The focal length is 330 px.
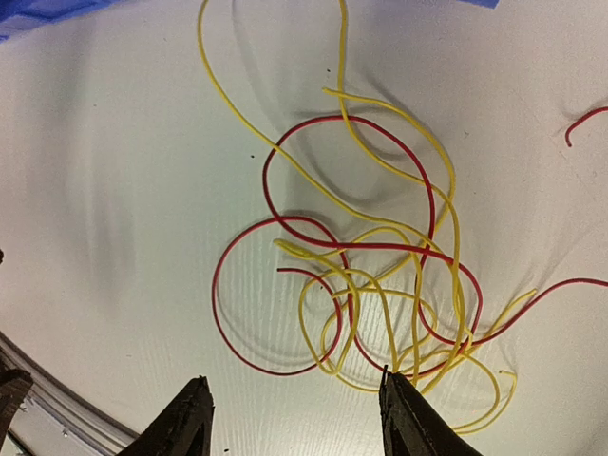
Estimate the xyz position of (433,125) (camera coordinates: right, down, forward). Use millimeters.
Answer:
(59, -44, 128)

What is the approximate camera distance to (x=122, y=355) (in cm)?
22.6

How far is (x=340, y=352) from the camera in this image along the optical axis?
164 millimetres

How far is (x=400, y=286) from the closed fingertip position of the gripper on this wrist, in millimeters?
77

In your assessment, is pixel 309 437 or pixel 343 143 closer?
pixel 343 143

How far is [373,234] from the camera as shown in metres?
0.146

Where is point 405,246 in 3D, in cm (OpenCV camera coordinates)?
(4.8, 0.8, 14.1)

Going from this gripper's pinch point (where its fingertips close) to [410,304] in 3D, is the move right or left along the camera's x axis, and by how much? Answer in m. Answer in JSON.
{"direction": "right", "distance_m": 0.055}

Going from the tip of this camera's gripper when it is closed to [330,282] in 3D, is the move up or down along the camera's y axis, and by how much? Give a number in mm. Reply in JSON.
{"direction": "up", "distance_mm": 26}

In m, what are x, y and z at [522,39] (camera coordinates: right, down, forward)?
(0.100, -0.085, 0.105)

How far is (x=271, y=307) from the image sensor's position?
0.171m

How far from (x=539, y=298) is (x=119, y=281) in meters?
0.256

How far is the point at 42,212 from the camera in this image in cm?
22.4

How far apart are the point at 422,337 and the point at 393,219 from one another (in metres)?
0.062

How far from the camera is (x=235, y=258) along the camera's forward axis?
171 mm

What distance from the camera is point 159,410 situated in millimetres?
228

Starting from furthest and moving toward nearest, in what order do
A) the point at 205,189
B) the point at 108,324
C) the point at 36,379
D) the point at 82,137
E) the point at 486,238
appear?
the point at 36,379
the point at 108,324
the point at 82,137
the point at 205,189
the point at 486,238

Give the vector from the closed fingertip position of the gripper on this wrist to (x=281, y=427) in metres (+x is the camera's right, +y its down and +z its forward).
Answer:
(-0.010, 0.081, 0.097)

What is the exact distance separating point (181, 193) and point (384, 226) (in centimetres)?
10.9

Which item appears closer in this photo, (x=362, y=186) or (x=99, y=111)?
(x=362, y=186)

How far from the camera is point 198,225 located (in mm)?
174

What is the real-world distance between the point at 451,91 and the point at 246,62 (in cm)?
9.7

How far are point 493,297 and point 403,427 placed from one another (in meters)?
0.093

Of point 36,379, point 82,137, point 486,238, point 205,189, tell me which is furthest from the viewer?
point 36,379

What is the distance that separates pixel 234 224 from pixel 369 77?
0.098 metres

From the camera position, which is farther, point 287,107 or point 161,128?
point 161,128

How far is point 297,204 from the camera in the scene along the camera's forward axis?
154 millimetres
